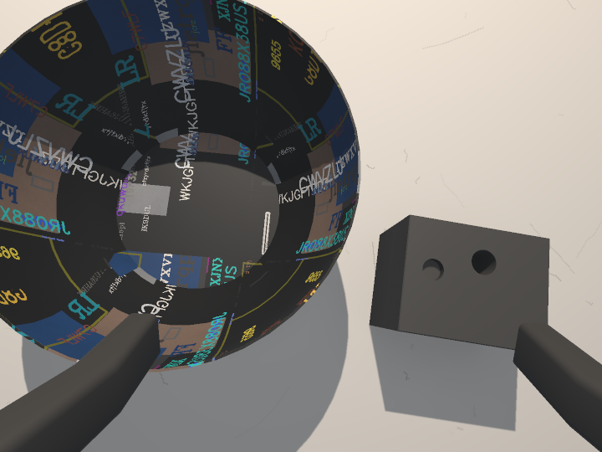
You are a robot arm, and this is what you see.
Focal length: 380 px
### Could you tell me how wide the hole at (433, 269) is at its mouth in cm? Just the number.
1.1

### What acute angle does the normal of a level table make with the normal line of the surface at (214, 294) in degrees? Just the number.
52

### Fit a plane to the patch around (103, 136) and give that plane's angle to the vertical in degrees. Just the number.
33

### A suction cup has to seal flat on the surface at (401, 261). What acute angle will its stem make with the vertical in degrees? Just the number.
89

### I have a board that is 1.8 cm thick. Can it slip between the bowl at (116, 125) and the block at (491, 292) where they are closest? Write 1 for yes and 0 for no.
1

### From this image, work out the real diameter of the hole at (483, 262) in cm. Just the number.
1.3

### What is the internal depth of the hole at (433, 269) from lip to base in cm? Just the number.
0.4

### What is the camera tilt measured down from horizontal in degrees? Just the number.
78

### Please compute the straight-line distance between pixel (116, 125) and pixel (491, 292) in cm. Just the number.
22.2

